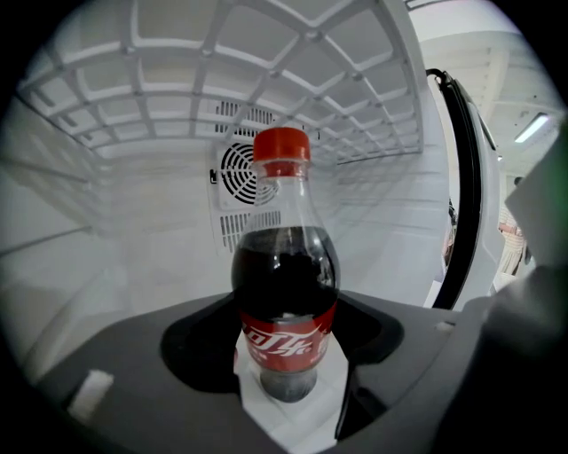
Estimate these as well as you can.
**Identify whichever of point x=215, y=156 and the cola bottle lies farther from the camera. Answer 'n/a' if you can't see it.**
point x=215, y=156

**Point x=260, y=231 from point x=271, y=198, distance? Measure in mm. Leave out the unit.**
23

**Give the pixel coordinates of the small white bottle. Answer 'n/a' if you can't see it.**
n/a

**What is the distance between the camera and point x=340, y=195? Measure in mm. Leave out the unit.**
251

